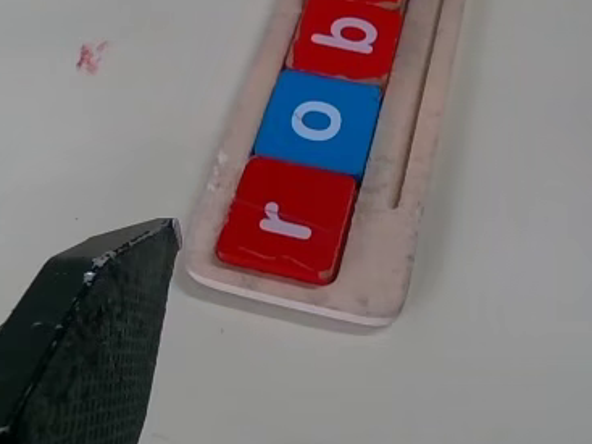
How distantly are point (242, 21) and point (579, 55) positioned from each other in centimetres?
11.0

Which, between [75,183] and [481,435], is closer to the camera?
[481,435]

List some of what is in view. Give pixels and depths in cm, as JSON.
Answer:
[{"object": "letter blocks", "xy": [346, 65], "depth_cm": 18.7}]

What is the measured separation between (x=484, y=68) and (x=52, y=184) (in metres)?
0.13

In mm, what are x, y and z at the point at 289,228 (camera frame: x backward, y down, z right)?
(-166, 2, -1)

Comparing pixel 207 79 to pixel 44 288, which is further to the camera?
pixel 207 79

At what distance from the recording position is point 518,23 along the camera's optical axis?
0.668 ft

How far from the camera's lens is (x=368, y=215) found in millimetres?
171

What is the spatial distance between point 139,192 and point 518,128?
0.366ft

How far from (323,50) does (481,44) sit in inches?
2.10

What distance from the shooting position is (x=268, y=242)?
0.16 meters

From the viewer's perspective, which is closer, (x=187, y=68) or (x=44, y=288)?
(x=44, y=288)

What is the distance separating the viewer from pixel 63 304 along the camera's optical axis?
0.07m

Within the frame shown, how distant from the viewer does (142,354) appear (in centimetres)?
8.9

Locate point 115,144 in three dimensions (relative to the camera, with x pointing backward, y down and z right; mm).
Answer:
(-184, -22, -51)

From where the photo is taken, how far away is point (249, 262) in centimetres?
16.3

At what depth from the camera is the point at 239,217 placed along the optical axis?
0.17 m

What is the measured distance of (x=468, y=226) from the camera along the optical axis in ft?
0.57
